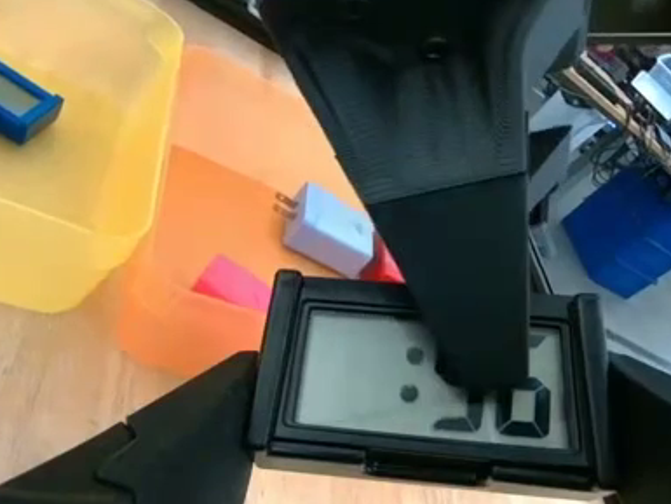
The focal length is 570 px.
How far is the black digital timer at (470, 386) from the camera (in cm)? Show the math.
Physical size ≈ 5.7 cm
Edges: (258, 370), (606, 397)
Size in pixels = √((606 − 258)² + (397 − 370)²) = 349 px
Distance = focal length × physical size / size in pixels = 570 × 5.7 / 349 = 9.3 cm
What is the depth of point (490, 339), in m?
0.091
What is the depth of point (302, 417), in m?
0.092
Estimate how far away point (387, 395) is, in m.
0.094
